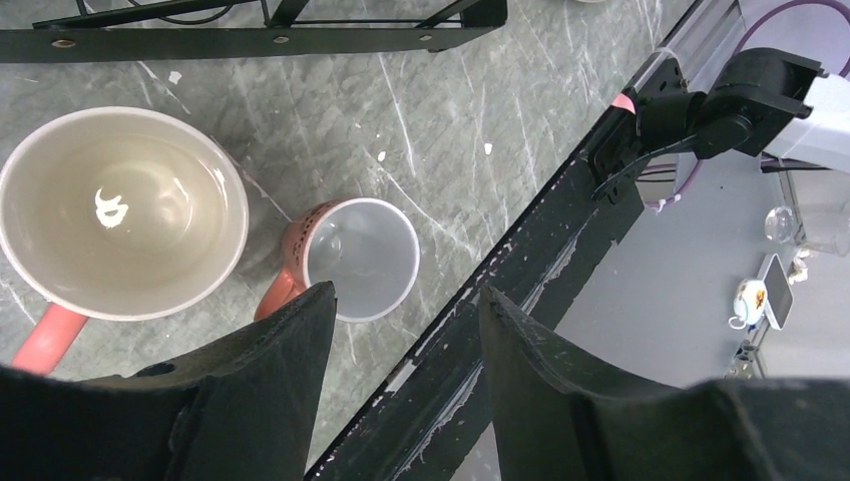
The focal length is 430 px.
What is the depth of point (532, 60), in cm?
40.7
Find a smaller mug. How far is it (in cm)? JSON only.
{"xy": [349, 245], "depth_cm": 31.1}
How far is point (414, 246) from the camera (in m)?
0.252
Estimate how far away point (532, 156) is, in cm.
41.7
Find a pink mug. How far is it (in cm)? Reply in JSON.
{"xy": [125, 200], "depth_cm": 24.3}
